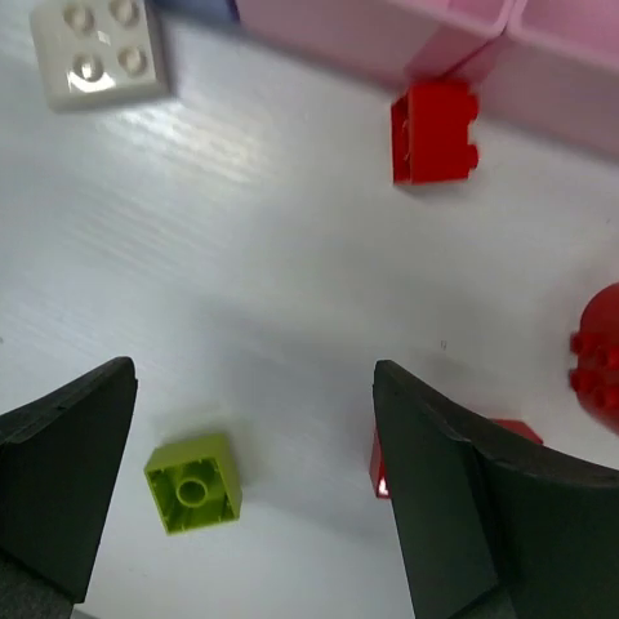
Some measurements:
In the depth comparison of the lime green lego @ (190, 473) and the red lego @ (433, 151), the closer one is the red lego.
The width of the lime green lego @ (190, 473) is 3.6 cm.
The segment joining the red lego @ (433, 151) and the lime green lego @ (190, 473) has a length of 15.2 cm.
